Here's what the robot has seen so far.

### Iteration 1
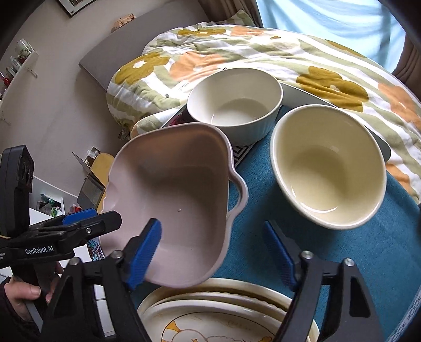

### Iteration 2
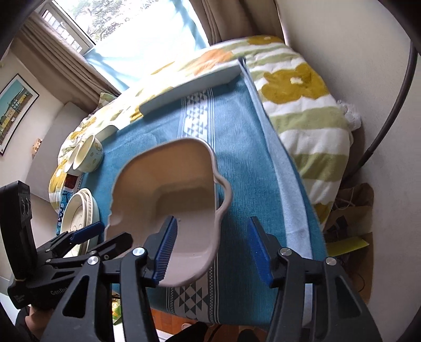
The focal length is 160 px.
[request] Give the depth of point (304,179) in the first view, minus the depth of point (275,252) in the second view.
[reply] 6.7cm.
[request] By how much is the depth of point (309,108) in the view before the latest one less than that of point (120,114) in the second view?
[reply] 79.7cm.
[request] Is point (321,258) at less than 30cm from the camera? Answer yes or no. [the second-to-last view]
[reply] Yes.
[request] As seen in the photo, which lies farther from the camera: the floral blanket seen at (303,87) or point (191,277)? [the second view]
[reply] The floral blanket seen at (303,87).
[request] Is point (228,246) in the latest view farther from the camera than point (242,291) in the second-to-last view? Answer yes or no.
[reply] Yes.
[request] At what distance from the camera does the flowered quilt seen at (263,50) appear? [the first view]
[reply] 53.1cm.
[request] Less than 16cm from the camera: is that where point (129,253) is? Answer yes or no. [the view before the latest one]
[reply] Yes.
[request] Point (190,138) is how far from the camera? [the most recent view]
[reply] 16.5cm.
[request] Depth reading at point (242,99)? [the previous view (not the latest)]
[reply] 20.5cm.
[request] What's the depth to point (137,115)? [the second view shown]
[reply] 77.5cm.
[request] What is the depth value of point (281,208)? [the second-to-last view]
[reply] 14.8cm.
